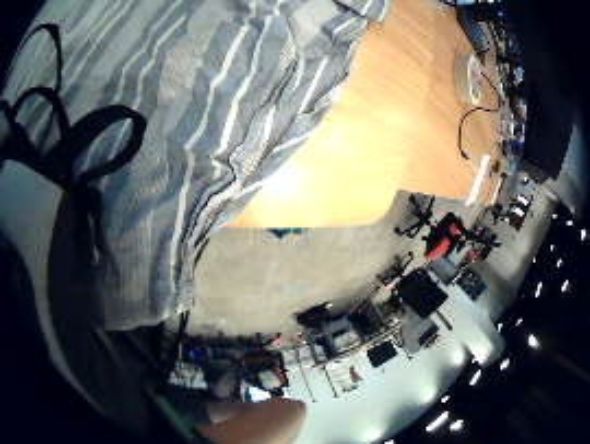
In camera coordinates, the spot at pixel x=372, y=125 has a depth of 0.129 m.
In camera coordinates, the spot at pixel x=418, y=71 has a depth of 0.103 m.
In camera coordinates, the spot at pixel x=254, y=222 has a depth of 0.152 m.
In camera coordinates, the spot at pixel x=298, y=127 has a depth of 0.109 m.
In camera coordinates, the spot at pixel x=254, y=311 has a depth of 1.985 m.
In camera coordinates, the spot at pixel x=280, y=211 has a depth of 0.154 m.
